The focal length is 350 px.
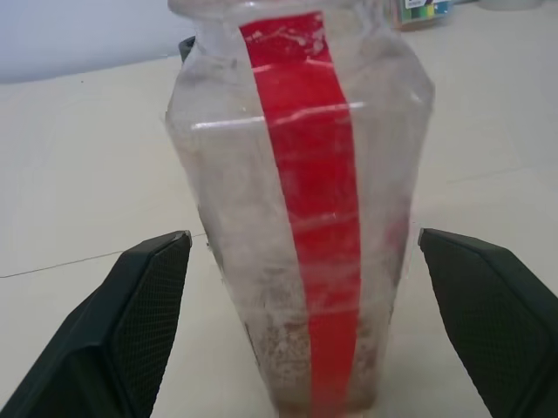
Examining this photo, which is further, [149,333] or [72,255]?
[72,255]

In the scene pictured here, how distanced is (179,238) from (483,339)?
0.074 meters

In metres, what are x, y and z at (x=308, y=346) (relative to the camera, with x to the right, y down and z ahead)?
(0.008, 0.036, 0.092)

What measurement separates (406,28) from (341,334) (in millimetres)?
507

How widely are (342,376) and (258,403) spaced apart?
0.033 meters

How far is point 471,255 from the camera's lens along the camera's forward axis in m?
0.077

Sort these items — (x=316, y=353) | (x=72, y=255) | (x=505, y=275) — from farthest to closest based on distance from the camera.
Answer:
(x=72, y=255) → (x=316, y=353) → (x=505, y=275)

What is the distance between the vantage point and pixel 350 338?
9.3cm

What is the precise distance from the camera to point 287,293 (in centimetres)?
8.2

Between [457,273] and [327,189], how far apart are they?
4.0cm

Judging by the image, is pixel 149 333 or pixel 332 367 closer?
pixel 149 333

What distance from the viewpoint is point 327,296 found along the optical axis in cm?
8.3

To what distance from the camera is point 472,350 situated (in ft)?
0.250

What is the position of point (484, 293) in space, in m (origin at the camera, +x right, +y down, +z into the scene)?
(0.043, 0.017, 0.072)

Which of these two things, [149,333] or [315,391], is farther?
[315,391]

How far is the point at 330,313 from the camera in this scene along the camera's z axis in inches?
3.37

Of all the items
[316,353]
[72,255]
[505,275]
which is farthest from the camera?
[72,255]

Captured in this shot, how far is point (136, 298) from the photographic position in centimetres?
6.5

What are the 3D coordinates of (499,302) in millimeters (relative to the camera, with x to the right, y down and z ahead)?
(43, 18, 67)

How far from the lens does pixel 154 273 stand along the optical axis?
0.242ft

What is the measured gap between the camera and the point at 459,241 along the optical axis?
8.3 cm

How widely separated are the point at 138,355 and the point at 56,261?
0.636 ft
